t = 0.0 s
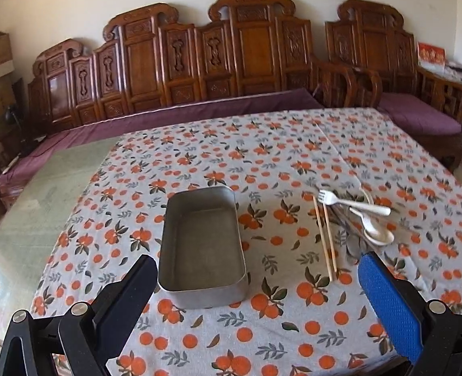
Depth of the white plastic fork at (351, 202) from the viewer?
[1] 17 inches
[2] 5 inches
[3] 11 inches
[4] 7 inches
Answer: [1]
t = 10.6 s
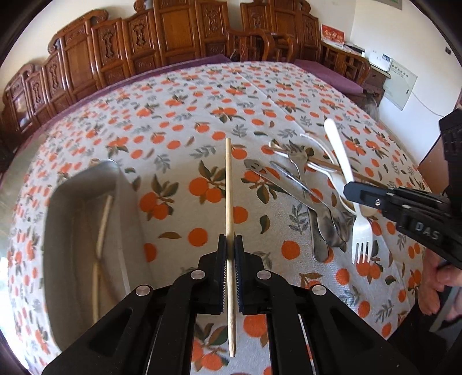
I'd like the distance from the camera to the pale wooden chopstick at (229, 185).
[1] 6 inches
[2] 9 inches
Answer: [1]
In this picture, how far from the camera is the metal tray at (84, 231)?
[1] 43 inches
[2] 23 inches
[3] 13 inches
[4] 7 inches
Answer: [4]
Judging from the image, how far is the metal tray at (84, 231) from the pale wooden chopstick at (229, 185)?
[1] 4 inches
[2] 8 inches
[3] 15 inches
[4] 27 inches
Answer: [2]
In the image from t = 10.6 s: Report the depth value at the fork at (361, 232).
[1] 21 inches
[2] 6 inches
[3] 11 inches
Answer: [2]
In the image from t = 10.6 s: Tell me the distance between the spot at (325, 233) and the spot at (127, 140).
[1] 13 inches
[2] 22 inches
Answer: [1]
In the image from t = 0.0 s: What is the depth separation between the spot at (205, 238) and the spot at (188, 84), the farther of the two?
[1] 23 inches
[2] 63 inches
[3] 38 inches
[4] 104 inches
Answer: [3]
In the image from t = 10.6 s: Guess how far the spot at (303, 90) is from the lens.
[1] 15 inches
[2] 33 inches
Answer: [1]
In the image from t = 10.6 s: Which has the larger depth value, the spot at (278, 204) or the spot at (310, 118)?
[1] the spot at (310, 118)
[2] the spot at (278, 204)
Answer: [1]
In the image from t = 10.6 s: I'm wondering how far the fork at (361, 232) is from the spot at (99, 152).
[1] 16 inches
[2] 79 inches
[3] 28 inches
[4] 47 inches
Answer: [1]
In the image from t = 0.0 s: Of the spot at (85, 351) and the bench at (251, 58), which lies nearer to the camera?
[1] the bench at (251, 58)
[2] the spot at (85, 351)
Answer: [2]
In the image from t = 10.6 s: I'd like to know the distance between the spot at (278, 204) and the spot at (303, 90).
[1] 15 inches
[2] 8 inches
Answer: [1]
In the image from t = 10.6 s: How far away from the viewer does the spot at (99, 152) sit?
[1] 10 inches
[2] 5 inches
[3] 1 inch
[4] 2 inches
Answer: [1]
